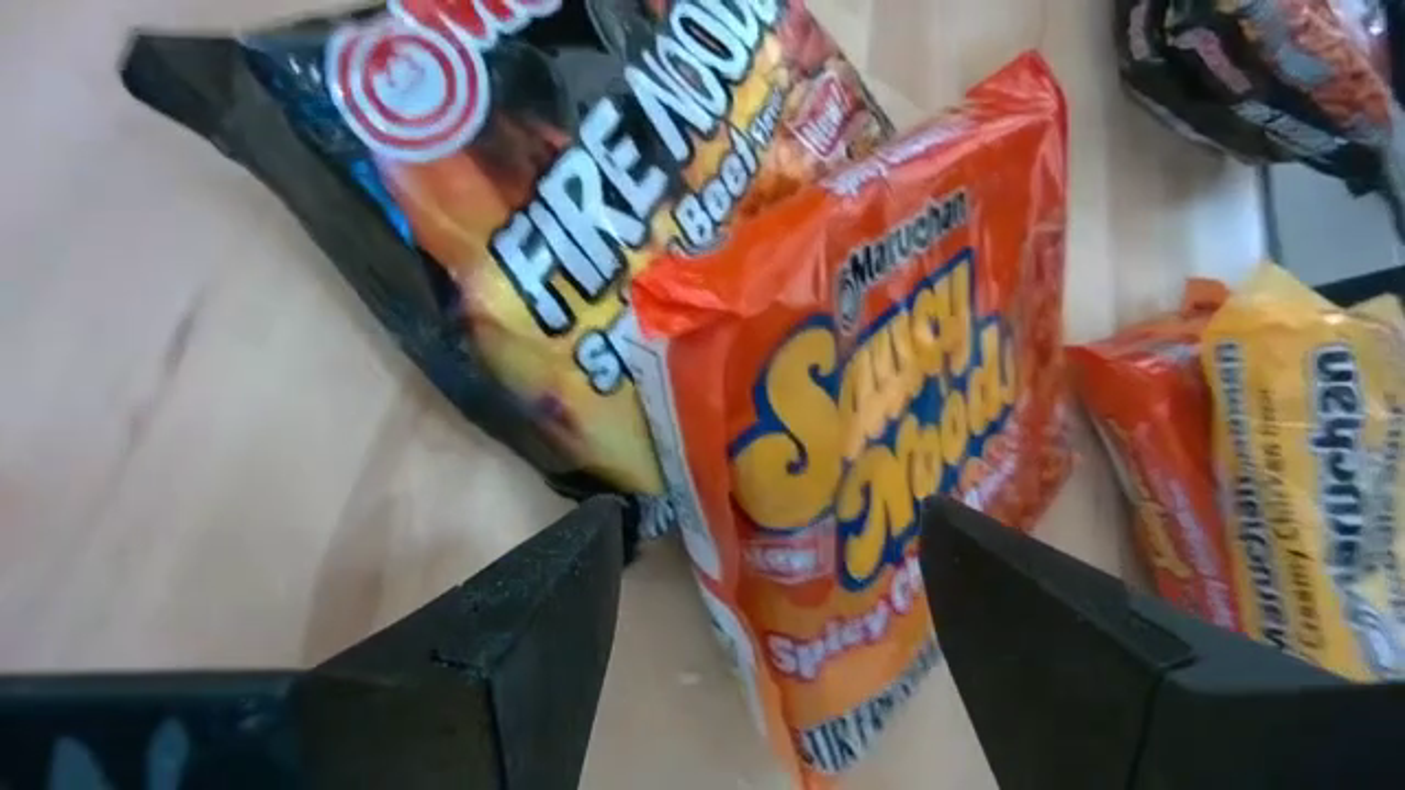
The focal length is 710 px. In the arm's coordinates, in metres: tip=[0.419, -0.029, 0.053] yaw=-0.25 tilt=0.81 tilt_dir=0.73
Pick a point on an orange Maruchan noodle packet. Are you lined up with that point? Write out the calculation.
Orange Maruchan noodle packet: pixel (846, 358)
Going straight down, the gripper lands at: (771, 527)
Error right in the image ≈ 0.007 m
Error up in the image ≈ 0.026 m
Image right, in the arm's axes = (cos(yaw), sin(yaw)) = (cos(-0.25), sin(-0.25)) = (0.969, -0.247)
Image up, in the arm's axes = (-sin(yaw), cos(yaw)) = (0.247, 0.969)
Move = error right · image right + error up · image up = 0.007 · (0.969, -0.247) + 0.026 · (0.247, 0.969) = (0.013, 0.023) m
Target = tip + move = (0.419, -0.029) + (0.013, 0.023) = (0.432, -0.006) m
Distance to move = √(0.013² + 0.023²) = 0.026 m
Lined up (within 0.02 m)? 0.026 ≥ 0.02, so no
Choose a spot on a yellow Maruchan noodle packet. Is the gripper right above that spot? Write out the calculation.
Yellow Maruchan noodle packet: pixel (1305, 358)
Going straight down, the gripper lands at: (771, 527)
Error right in the image ≈ 0.182 m
Error up in the image ≈ 0.058 m
Image right, in the arm's axes = (cos(yaw), sin(yaw)) = (cos(-0.25), sin(-0.25)) = (0.969, -0.247)
Image up, in the arm's axes = (-sin(yaw), cos(yaw)) = (0.247, 0.969)
Move = error right · image right + error up · image up = 0.182 · (0.969, -0.247) + 0.058 · (0.247, 0.969) = (0.191, 0.011) m
Target = tip + move = (0.419, -0.029) + (0.191, 0.011) = (0.610, -0.018) m
Distance to move = √(0.191² + 0.011²) = 0.191 m
Lined up (within 0.02 m)? 0.191 ≥ 0.02, so no
